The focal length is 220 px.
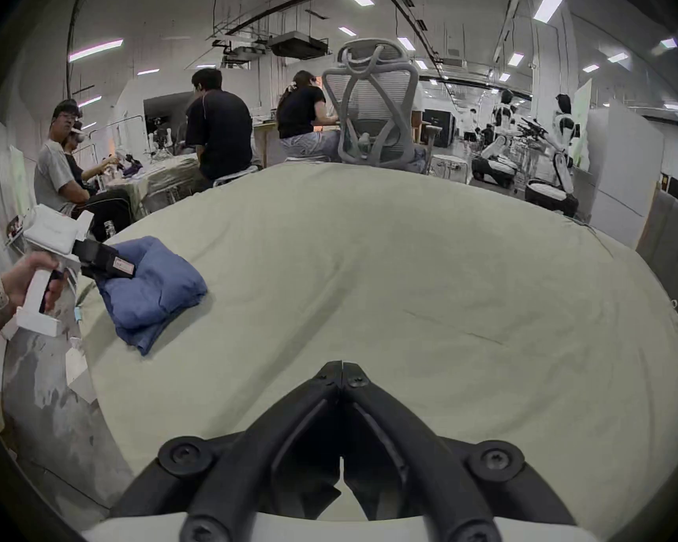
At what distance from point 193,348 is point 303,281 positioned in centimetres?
17.9

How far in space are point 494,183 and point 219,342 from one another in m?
3.739

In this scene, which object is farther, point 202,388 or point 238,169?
point 238,169

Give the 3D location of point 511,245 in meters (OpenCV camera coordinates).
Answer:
(0.386, -0.055, 0.403)

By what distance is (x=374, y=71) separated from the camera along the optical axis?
2.449ft

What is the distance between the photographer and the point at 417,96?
839mm

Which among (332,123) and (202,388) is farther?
(332,123)

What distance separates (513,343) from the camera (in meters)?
0.216

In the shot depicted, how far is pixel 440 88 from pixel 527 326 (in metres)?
7.606

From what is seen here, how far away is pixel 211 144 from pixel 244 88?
6790 millimetres

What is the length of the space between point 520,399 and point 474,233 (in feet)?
1.243

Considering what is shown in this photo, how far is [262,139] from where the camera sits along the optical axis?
2.085 meters

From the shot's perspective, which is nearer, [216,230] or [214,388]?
[214,388]

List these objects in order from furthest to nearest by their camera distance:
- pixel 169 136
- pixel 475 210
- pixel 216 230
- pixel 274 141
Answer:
pixel 169 136 → pixel 274 141 → pixel 475 210 → pixel 216 230

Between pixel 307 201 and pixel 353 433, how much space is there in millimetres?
597

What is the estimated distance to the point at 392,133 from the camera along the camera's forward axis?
1.010m

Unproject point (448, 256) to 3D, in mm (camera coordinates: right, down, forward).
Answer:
(195, -25, 370)

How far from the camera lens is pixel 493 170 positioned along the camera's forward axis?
2.567 m

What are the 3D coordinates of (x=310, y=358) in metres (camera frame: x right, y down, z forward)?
(-0.030, 0.092, 0.224)

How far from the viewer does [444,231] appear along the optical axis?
0.447 metres

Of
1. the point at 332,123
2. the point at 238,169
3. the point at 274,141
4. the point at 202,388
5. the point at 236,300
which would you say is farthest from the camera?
the point at 274,141

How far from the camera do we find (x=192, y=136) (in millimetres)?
941

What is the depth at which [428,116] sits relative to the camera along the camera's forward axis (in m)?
5.327
